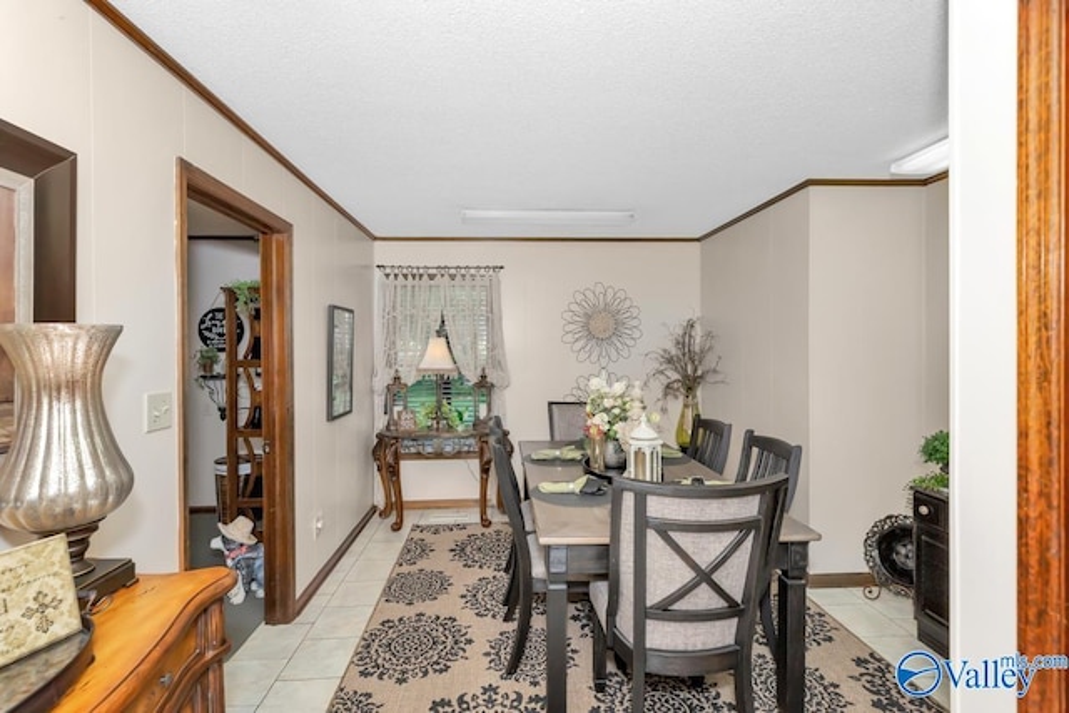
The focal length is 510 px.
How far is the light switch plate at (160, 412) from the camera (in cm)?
178.3
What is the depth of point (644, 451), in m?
2.24
